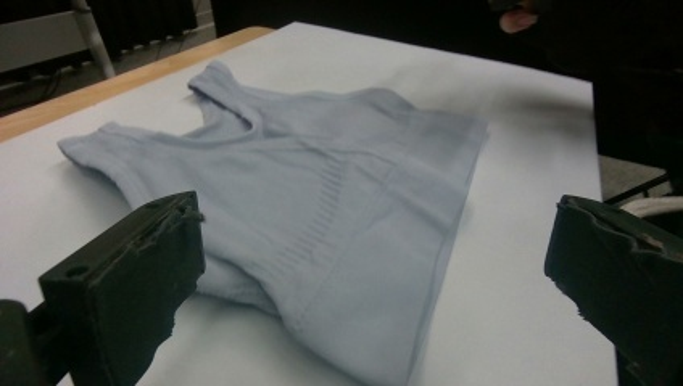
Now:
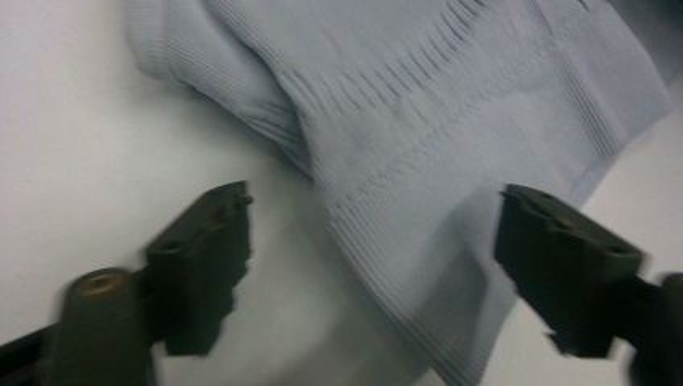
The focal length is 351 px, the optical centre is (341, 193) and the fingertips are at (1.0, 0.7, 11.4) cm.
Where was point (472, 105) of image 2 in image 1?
[353, 239]
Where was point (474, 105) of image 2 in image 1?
[354, 239]
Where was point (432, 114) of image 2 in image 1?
[332, 254]
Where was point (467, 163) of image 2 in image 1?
[362, 271]
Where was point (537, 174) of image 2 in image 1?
[406, 261]
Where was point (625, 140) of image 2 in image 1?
[453, 222]
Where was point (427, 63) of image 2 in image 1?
[320, 227]
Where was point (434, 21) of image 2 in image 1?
[317, 203]
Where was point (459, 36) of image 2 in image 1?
[333, 206]
